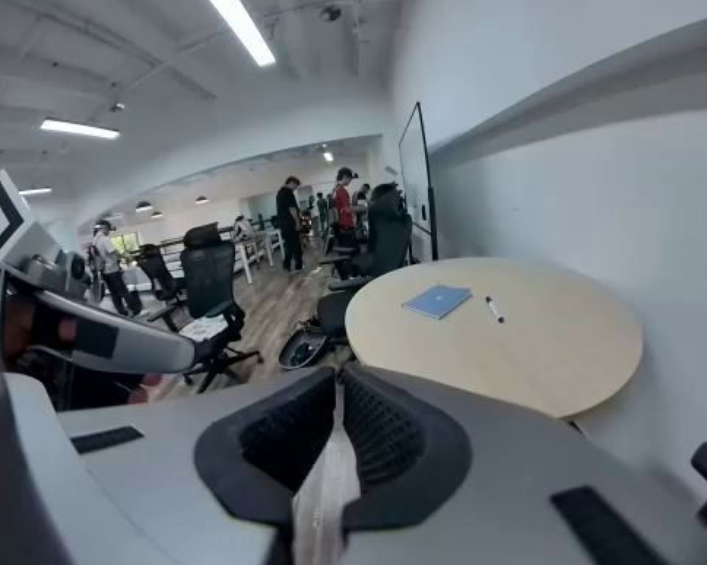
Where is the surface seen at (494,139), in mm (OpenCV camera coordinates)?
(926, -890, 1118)

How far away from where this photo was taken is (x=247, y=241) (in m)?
3.96

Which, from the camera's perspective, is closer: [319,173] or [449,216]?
[449,216]

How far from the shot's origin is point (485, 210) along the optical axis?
4.829ft

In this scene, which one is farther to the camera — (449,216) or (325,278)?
(325,278)

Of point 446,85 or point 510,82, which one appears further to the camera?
point 446,85

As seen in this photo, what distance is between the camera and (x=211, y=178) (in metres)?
4.60

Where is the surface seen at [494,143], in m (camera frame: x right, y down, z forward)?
(0.929, -0.866, 1.133)

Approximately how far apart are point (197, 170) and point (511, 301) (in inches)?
184.67

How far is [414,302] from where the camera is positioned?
79.5cm

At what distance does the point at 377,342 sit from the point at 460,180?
1.77m

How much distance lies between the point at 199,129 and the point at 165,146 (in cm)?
86.4

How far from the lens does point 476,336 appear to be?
1.843ft

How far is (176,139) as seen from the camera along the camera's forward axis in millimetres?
2922

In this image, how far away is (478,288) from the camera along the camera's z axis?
82.2 cm

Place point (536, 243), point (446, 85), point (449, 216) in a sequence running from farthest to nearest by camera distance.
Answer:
point (449, 216) > point (446, 85) > point (536, 243)

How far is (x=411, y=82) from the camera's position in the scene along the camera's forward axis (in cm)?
181.9

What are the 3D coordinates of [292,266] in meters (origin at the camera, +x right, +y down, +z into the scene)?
(-1.261, -0.322, 4.484)

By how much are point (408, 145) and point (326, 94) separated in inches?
87.70

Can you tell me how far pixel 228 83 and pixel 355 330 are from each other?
174.28 inches

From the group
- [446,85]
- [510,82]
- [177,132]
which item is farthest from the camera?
[177,132]

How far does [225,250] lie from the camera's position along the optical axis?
1501 millimetres

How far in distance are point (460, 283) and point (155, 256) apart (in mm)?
3511
